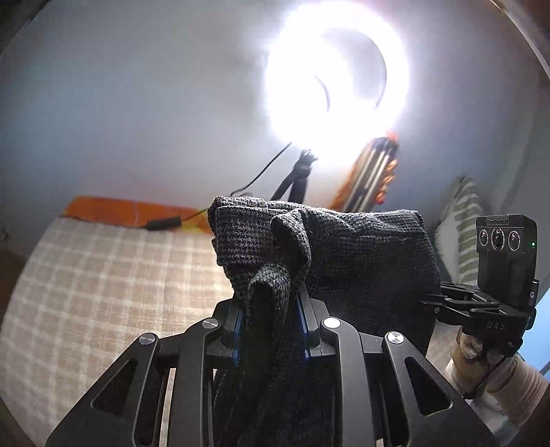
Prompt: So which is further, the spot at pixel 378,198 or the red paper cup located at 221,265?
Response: Not visible

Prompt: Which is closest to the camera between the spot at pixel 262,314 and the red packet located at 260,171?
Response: Can't see any red packet

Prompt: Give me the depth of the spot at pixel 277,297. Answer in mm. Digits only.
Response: 90

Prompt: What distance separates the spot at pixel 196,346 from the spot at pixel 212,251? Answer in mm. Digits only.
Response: 308

